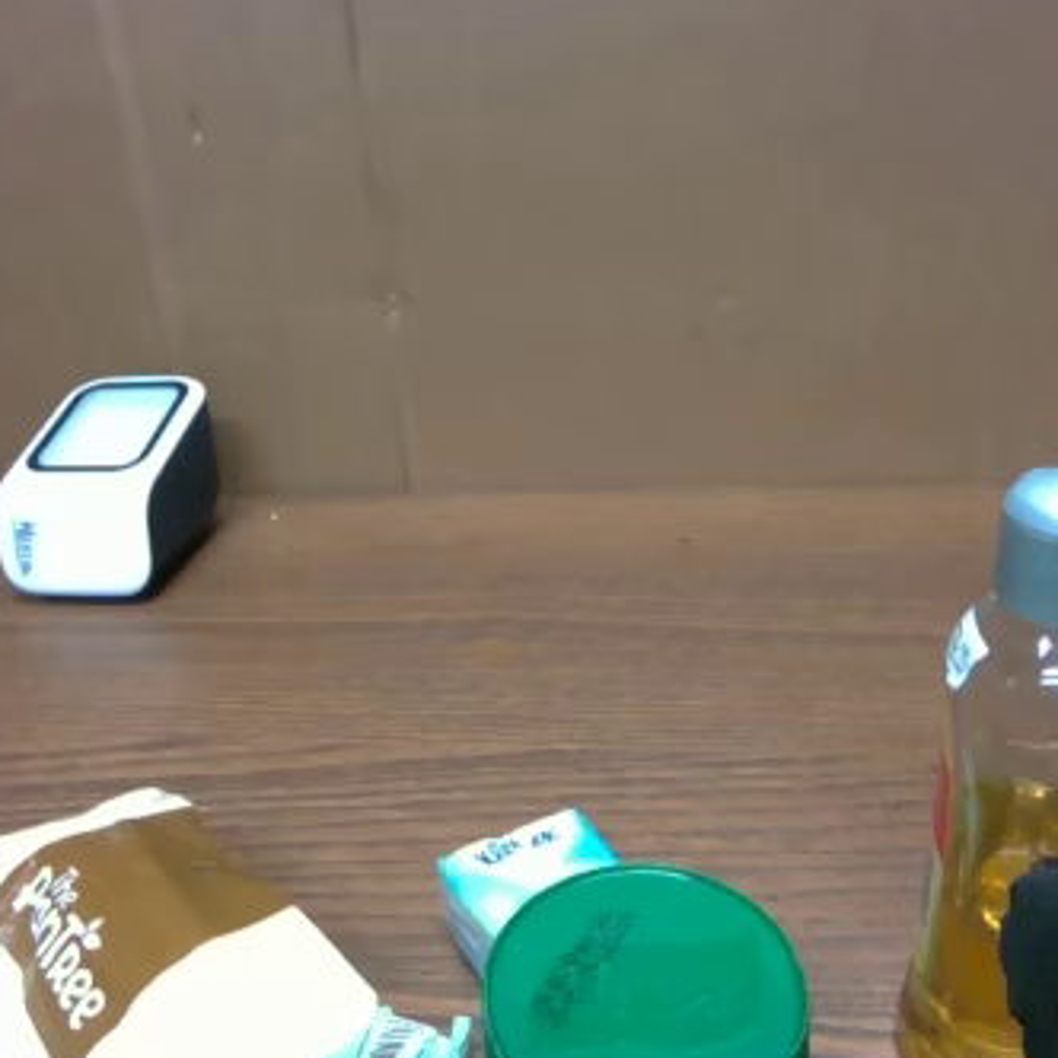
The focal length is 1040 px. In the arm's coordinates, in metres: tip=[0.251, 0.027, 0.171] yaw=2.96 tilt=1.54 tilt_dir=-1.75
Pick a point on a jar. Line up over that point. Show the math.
Jar: at (642, 986)
Going straight down, the gripper lands: below the picture
Offset right in the picture ≈ 0.017 m
Offset up in the picture ≈ 0.076 m
Picture right, in the arm's axes = (cos(yaw), sin(yaw)) = (cos(2.96), sin(2.96)) = (-0.984, 0.181)
Picture up, in the arm's axes = (-sin(yaw), cos(yaw)) = (-0.181, -0.984)
Move = offset right × picture right + offset up × picture up = 0.017 × (-0.984, 0.181) + 0.076 × (-0.181, -0.984) = (-0.030, -0.072) m
New position = tip + move = (0.251, 0.027) + (-0.030, -0.072) = (0.221, -0.045) m
Distance to move = √((-0.030)² + (-0.072)²) = 0.078 m
Already lined up (within 0.02 m)? 0.078 ≥ 0.02, so no
